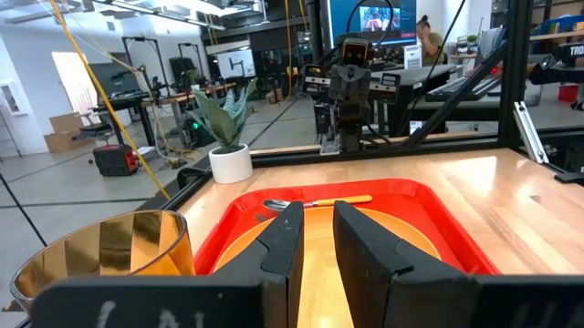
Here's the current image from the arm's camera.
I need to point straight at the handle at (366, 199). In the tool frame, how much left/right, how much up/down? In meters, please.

0.115 right / 0.176 down

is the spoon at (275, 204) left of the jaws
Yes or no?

yes

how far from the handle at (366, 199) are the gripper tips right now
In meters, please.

0.430

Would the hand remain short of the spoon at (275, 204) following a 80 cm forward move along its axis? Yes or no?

no

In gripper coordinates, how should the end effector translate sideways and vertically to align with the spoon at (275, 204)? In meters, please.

0.047 left / 0.191 down

